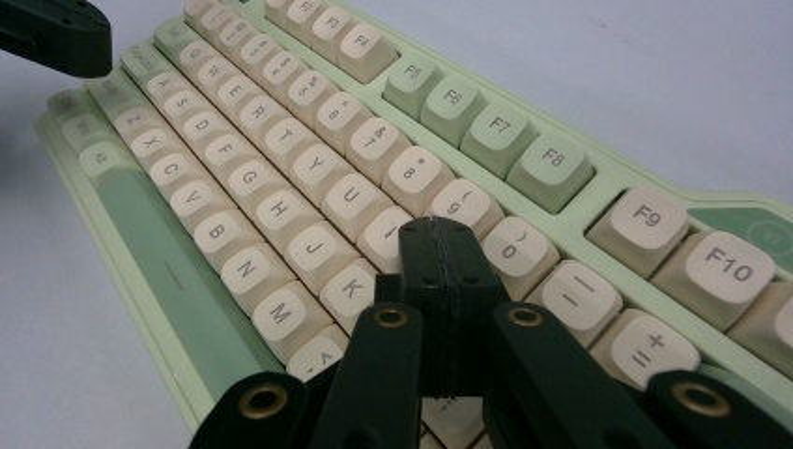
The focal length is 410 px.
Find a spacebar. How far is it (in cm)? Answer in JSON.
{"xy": [229, 354], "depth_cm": 11.1}
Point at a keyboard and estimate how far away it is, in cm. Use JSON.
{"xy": [279, 131], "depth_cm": 14.6}
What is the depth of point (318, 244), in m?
0.121
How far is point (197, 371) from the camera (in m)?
0.114
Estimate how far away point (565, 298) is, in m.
0.097
